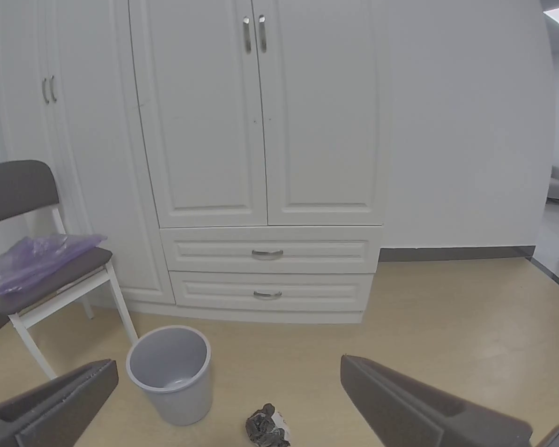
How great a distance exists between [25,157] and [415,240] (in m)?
2.166

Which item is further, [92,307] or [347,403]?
[92,307]

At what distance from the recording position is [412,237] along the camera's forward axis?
147.8cm

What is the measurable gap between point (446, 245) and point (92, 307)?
2.159m

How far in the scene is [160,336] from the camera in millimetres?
608

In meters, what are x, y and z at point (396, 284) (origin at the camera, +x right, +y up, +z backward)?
(0.651, -0.318, -1.292)

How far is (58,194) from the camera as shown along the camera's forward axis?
0.759 m

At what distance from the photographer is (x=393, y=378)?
7.3 cm

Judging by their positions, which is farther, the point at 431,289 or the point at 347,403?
the point at 431,289

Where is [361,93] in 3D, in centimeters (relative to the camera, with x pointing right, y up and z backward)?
(25.5, 38.2, -68.9)

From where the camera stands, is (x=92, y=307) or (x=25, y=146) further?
(x=92, y=307)

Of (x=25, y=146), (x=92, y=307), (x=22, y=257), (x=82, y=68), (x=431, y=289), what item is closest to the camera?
(x=22, y=257)

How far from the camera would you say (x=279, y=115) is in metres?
0.708

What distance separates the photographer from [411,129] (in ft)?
4.110

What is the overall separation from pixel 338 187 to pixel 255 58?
46.4 cm

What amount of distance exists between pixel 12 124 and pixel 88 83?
20.13 inches

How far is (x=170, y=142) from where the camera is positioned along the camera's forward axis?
721mm

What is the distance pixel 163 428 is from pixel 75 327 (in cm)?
72.2

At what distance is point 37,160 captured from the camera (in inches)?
24.79

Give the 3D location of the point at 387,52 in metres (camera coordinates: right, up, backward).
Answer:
(0.343, 0.505, -0.640)

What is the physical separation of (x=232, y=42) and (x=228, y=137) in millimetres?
293

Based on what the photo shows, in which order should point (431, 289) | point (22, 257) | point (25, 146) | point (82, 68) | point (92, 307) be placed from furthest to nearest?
point (431, 289) → point (92, 307) → point (25, 146) → point (82, 68) → point (22, 257)

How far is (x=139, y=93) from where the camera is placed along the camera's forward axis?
0.656 m
